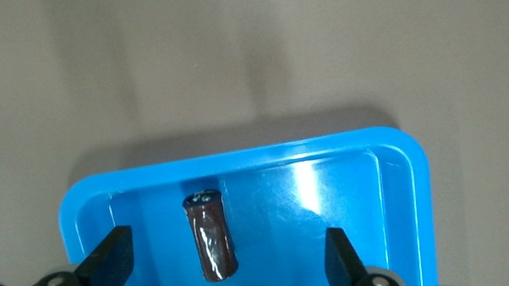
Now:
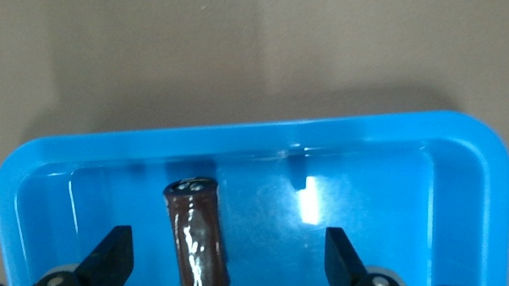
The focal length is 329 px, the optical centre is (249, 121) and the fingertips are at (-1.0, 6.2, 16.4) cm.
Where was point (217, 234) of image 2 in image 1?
[225, 231]
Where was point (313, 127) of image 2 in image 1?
[287, 147]
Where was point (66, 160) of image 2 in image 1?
[106, 191]
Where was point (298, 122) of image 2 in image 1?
[275, 145]
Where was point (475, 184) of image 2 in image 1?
[405, 176]
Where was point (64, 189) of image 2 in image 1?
[106, 211]
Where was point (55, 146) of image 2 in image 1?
[97, 182]
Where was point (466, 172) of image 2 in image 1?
[398, 167]
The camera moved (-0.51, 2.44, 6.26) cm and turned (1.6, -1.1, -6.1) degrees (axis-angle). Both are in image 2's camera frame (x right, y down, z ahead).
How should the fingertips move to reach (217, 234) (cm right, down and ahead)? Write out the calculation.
Match in image 1: (225, 231)
Lens distortion: small
Corrected for the turn = (225, 231) rotated by (-1.6, 1.1, 6.1) degrees = (219, 238)
Parallax in y = 238 - 234 = 4 px, too small to triangulate
Depth ~ 17.7 cm
Right of the camera = (x - centre x) * depth / focal length = (217 - 249) * 17.7 / 329 = -1.7 cm
Down from the camera = (y - centre y) * depth / focal length = (234 - 121) * 17.7 / 329 = 6.1 cm
Offset = (right, down, depth) - fingertips = (-1.7, 6.1, 17.7) - (-1.0, 6.2, 16.4) = (-0.7, -0.1, 1.3) cm
Is that point where the fingertips would close? maybe
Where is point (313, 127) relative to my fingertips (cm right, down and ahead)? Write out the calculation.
Match in image 1: (287, 147)
Lens distortion: small
Corrected for the turn = (287, 147) rotated by (-1.6, 1.1, 6.1) degrees = (290, 161)
Parallax in y = 161 - 127 = 34 px
Pixels from centre = 161 - 121 = 40 px
Depth = (focal length * move down - pixels from centre * move ahead) / parallax = (329 * 2.44 - 40 * 6.26) / 34 = (802.76 - 250.4) / 34 = 552.36 / 34 = 16.2 cm
Right of the camera = (x - centre x) * depth / focal length = (313 - 249) * 16.2 / 329 = 3.2 cm
Down from the camera = (y - centre y) * depth / focal length = (127 - 121) * 16.2 / 329 = 0.3 cm
Offset = (right, down, depth) - fingertips = (3.2, 0.3, 16.2) - (-1.0, 6.2, 16.4) = (4.2, -5.9, -0.2) cm
Is that point where the fingertips would close? no
